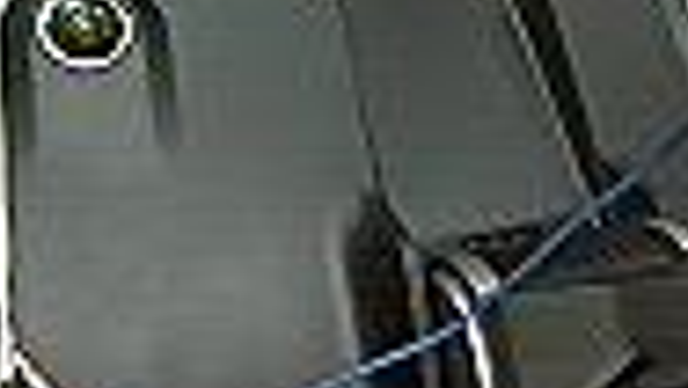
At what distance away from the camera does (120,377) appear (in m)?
0.413

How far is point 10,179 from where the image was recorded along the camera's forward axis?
42.6 cm

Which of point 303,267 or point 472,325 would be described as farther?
point 303,267

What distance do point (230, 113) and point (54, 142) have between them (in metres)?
0.105

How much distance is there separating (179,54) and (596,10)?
357 millimetres

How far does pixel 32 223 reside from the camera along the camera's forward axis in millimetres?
424

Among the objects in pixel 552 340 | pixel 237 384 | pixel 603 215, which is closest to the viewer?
pixel 552 340

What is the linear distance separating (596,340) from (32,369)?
1.005 ft

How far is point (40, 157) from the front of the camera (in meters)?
0.431

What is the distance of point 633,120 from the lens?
0.539m

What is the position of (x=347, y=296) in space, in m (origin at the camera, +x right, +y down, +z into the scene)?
(0.004, 0.065, 0.437)

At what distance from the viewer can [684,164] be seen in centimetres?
54.1

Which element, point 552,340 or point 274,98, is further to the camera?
point 274,98

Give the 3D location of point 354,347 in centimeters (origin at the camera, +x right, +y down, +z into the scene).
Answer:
(0.8, 9.6, 42.9)

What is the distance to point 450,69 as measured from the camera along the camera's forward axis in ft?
1.798

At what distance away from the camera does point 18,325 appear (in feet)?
1.346

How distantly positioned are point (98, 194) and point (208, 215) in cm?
6.6

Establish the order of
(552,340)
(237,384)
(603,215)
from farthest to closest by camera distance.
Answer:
(603,215) > (237,384) > (552,340)

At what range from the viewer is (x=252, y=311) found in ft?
1.413

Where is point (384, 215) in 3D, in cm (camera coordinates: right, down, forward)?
(2.8, 1.5, 45.3)

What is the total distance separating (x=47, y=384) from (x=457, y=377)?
0.747ft

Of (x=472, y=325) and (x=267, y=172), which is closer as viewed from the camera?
(x=472, y=325)

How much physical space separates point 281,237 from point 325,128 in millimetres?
82
